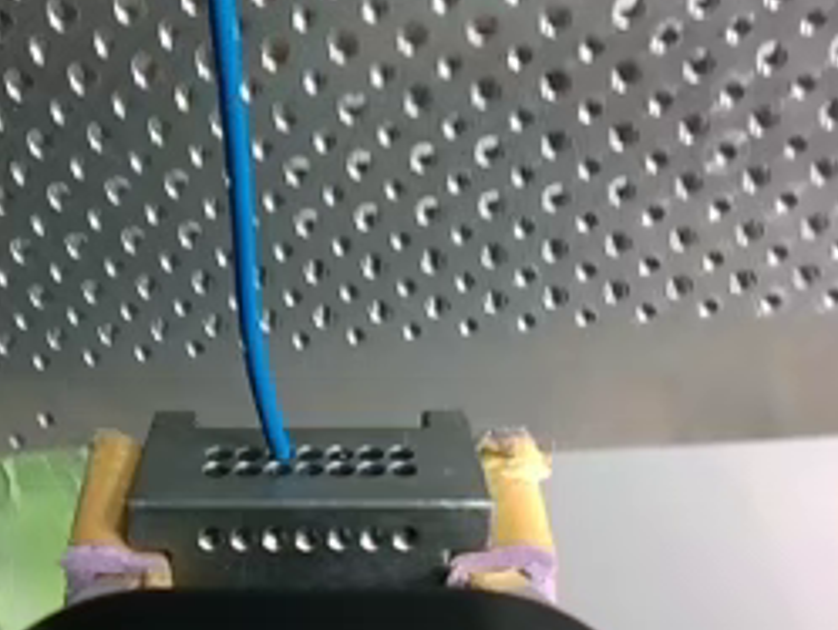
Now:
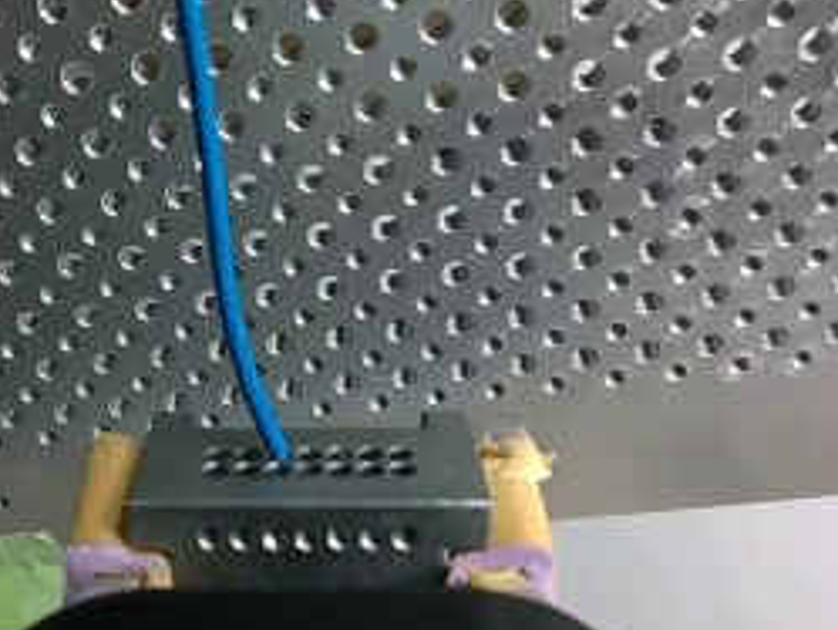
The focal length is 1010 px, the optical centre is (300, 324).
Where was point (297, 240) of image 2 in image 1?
[337, 169]
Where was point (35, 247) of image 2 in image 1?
[83, 173]
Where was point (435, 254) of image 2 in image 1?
[472, 185]
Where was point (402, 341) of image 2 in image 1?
[436, 272]
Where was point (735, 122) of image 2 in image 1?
[775, 57]
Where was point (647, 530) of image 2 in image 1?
[673, 466]
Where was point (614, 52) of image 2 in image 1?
out of view
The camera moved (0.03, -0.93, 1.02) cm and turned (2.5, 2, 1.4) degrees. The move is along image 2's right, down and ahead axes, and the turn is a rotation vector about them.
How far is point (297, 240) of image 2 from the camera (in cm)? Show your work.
Match in image 1: (337, 169)
Lens distortion: small
Without the rotation = (337, 169) rotated by (-2.5, -2, -1.4) degrees = (298, 213)
Shift in y = 213 - 240 = -27 px
Pixels from centre = 213 - 324 = -111 px
Depth = (focal length * move down - pixels from centre * move ahead) / shift = (1010 * (-0.93) - (-111) * 1.02) / (-27) = (-939.3 - (-113.22)) / (-27) = -826.08 / (-27) = 30.6 cm
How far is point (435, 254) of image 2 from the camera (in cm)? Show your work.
Match in image 1: (472, 185)
Lens distortion: small
Without the rotation = (472, 185) rotated by (-2.5, -2, -1.4) degrees = (432, 227)
Shift in y = 227 - 254 = -27 px
Pixels from centre = 227 - 324 = -97 px
Depth = (focal length * move down - pixels from centre * move ahead) / shift = (1010 * (-0.93) - (-97) * 1.02) / (-27) = (-939.3 - (-98.94)) / (-27) = -840.36 / (-27) = 31.1 cm
